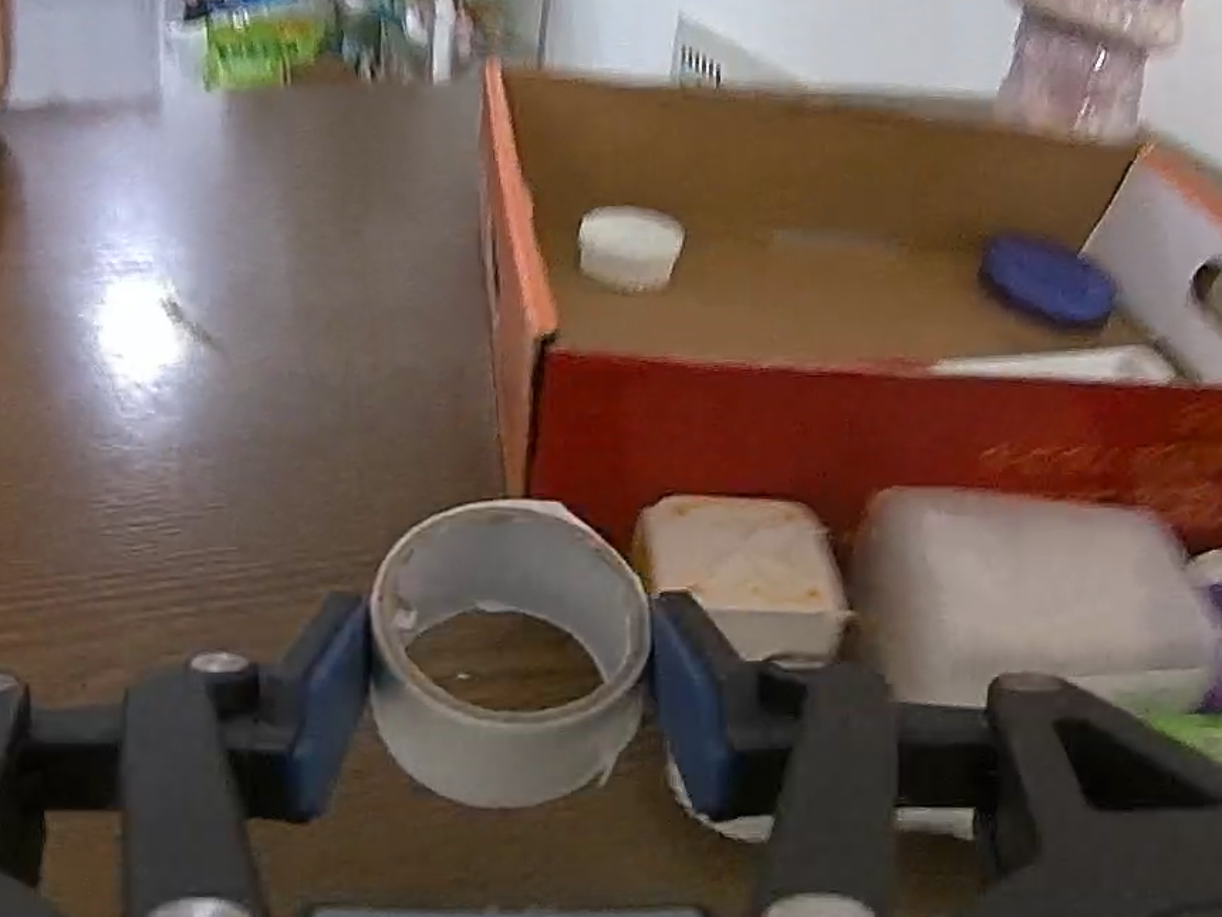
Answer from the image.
Operator: i need the depth for the blue lid seen at (1045, 279)
[m]
Robot: 0.440 metres.
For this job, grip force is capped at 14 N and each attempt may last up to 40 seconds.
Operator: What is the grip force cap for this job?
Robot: 14 N
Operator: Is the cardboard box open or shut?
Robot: Open
Operator: Any idea how wide the small white cap seen at (633, 248) is? [m]
Robot: 0.041 metres.
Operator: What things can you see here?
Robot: Gripper, whitish ring, cardboard box, white round piece, blue disc, pale blocky items
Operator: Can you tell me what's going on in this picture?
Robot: A gripper with blue pads holds a whitish ring above a brown wood-grain surface, next to a cardboard box with a few items inside.
